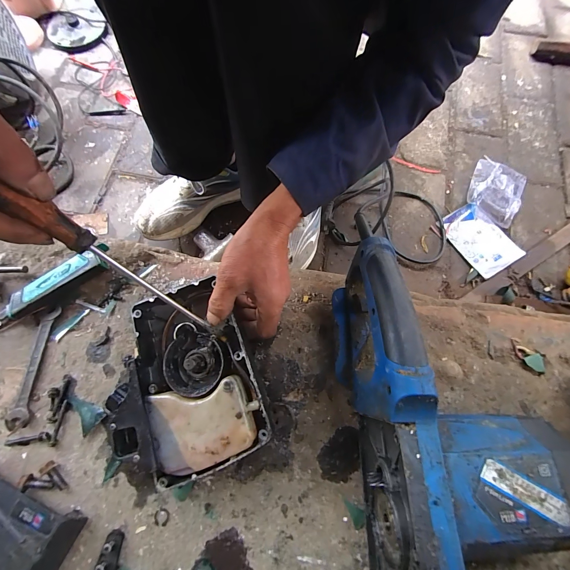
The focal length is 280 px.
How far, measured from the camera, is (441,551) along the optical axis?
0.20 m

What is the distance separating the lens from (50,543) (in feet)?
0.88

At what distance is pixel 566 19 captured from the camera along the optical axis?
0.83 meters

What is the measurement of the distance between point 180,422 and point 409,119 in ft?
1.24

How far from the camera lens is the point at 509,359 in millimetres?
367

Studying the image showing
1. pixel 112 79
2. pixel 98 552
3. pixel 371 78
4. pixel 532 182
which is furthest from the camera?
pixel 112 79

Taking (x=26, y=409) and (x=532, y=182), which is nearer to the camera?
(x=26, y=409)

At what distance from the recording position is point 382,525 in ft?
0.86

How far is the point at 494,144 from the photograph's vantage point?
0.68 m

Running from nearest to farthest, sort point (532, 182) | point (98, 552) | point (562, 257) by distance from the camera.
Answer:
point (98, 552) < point (562, 257) < point (532, 182)

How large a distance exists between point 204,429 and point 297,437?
0.360 feet

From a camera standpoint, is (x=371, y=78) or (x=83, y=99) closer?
(x=371, y=78)

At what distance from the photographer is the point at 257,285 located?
278 millimetres

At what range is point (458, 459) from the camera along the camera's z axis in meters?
0.23

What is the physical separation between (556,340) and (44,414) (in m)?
0.66

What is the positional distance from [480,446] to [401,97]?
318 millimetres

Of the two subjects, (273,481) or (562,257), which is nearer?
(273,481)

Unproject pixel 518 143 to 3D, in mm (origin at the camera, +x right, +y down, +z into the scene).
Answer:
(565, -343, 680)

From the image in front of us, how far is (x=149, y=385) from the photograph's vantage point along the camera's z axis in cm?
30.2

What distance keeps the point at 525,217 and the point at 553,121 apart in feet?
1.05

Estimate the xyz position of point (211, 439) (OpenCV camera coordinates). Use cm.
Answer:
(-7.3, 15.3, 27.8)

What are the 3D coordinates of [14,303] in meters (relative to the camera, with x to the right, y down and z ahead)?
(-0.330, 0.023, 0.343)

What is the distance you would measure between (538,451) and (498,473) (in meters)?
0.05
